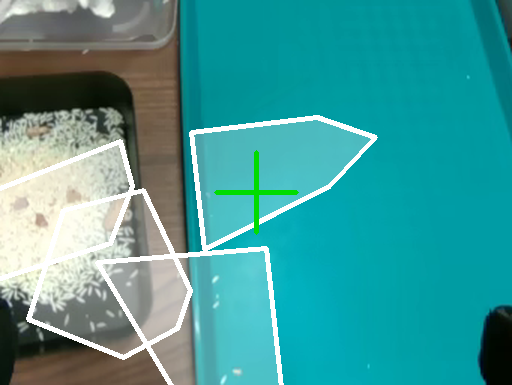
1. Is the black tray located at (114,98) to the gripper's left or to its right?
Left.
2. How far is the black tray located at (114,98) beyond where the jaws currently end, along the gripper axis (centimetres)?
28.3 centimetres.
